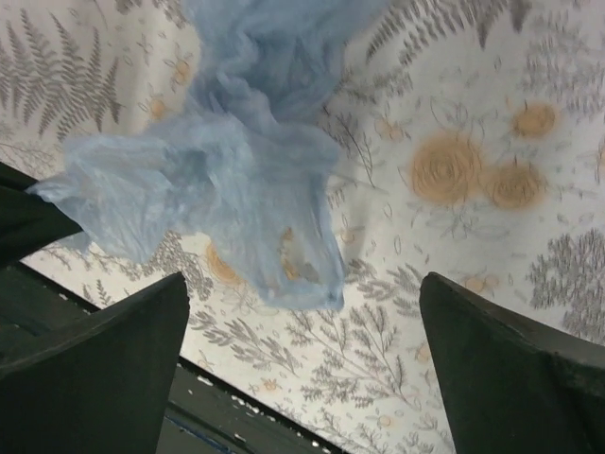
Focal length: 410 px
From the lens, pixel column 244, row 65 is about 240mm away.
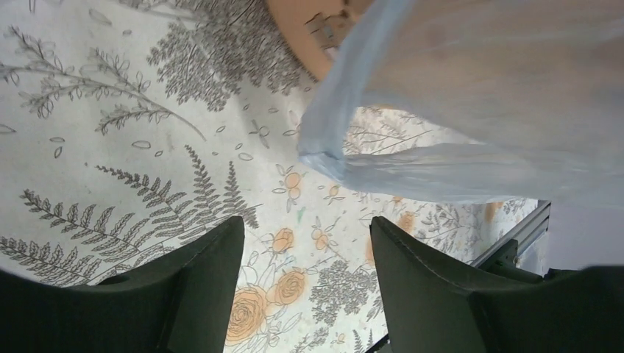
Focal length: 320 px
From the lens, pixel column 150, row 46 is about 156mm away.
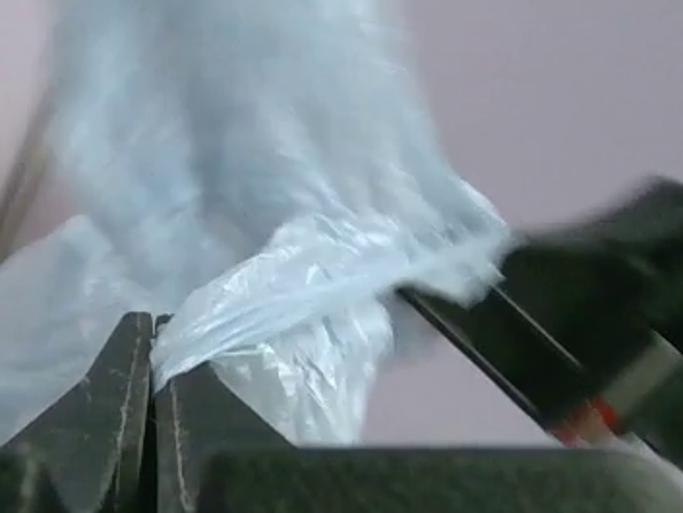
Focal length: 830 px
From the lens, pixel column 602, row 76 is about 698mm away.
